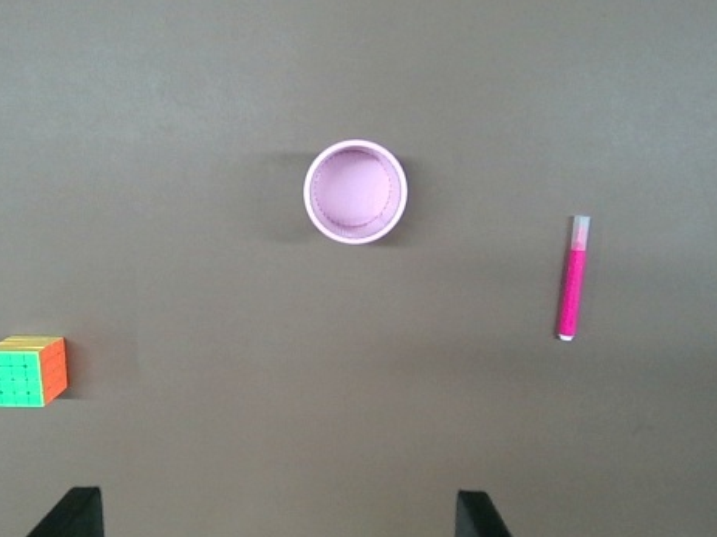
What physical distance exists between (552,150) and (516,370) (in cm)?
23.4

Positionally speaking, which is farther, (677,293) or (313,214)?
(677,293)

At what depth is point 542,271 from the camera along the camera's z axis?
0.647 m

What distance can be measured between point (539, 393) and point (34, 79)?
626 mm

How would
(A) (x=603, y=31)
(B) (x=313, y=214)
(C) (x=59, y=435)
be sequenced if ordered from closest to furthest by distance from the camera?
1. (B) (x=313, y=214)
2. (A) (x=603, y=31)
3. (C) (x=59, y=435)

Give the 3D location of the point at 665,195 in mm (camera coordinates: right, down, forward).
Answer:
(313, -74, 640)

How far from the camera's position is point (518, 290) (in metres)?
0.649

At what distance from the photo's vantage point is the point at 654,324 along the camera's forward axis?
66.1 centimetres

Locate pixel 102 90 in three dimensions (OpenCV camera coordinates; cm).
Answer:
(-25.9, -18.0, 59.9)

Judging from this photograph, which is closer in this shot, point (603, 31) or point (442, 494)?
point (603, 31)

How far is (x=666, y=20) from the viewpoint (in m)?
0.612

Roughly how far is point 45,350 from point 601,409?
60.2 centimetres

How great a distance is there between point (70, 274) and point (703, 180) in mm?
668

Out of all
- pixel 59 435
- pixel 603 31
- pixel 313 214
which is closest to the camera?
pixel 313 214

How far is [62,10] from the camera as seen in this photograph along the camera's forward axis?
0.585 m

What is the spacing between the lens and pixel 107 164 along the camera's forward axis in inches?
24.02

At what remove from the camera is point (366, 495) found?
68.0cm

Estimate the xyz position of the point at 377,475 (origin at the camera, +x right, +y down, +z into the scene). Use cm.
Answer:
(2.1, 23.7, 67.7)

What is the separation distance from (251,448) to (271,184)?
0.295 meters

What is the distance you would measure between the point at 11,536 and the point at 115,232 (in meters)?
0.396

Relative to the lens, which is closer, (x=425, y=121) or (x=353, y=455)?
(x=425, y=121)

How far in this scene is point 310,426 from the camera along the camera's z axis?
0.664m

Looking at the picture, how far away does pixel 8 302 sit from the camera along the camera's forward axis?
62.8 cm
